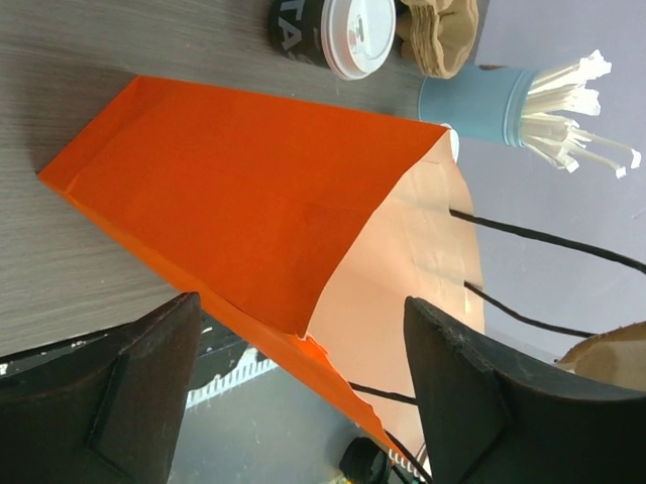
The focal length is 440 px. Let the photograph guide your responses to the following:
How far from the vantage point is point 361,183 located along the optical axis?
0.590 feet

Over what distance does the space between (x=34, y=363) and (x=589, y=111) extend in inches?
27.66

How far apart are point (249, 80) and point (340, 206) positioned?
0.30 meters

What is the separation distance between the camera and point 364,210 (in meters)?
0.17

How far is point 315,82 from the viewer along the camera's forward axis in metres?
0.50

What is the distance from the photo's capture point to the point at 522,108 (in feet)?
1.94

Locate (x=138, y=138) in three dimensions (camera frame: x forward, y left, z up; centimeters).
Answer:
(27.7, 11.9, 6.7)

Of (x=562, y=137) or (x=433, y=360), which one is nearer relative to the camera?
(x=433, y=360)

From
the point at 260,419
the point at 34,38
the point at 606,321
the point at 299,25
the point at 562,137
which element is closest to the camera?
the point at 34,38

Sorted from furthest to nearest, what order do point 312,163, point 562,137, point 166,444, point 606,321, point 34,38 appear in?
point 606,321 → point 562,137 → point 34,38 → point 312,163 → point 166,444

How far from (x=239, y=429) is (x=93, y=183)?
16.97 inches

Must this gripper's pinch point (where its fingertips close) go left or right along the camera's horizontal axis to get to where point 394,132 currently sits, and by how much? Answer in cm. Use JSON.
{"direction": "right", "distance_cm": 3.9}

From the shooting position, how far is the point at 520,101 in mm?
592

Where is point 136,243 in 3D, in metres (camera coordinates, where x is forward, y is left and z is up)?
(0.227, 0.099, -0.001)

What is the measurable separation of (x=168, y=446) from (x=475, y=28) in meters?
0.64

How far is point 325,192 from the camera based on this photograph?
0.19 metres

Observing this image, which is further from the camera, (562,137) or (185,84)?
(562,137)

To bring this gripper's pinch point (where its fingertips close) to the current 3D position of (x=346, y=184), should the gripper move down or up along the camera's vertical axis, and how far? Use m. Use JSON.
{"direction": "up", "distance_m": 0.043}

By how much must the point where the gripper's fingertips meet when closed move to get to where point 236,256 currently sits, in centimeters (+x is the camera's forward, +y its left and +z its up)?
(3.9, 3.0, 1.2)

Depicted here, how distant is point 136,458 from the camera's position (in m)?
0.09

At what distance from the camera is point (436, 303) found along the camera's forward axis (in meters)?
0.34

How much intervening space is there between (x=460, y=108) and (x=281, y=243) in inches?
21.66

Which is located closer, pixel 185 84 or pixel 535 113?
pixel 185 84

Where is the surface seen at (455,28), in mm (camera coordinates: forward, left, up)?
(594, -179, 288)

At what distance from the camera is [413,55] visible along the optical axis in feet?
1.95

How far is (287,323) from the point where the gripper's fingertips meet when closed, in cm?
1.4

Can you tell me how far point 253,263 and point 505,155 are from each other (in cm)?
75.4
